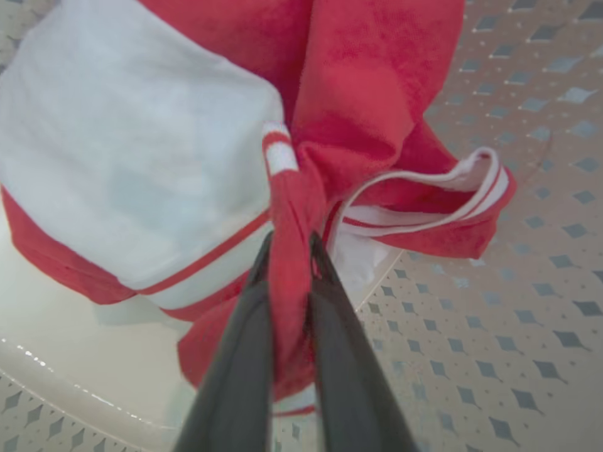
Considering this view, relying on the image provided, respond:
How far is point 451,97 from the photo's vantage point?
0.136m

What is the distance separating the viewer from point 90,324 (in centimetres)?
16.8

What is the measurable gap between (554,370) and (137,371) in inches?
7.59

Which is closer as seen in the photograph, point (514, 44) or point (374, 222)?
point (514, 44)

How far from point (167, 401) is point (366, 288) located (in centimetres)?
13.1

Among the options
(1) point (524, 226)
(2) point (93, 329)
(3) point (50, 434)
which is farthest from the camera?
(2) point (93, 329)

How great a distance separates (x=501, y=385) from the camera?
0.342 ft

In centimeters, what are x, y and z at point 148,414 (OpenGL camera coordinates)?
(-8.6, -10.6, -17.2)

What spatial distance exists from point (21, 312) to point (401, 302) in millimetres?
205

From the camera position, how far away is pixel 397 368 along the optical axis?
0.459 ft

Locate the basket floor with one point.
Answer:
(26,339)

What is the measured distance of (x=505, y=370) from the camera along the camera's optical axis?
0.347ft

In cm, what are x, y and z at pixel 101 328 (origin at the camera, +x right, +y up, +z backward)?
(-11.1, -5.7, -16.9)

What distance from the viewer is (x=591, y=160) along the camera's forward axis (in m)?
0.099

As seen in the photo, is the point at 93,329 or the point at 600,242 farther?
the point at 93,329

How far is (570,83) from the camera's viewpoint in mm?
95

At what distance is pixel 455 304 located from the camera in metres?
0.135

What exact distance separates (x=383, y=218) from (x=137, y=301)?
0.456ft
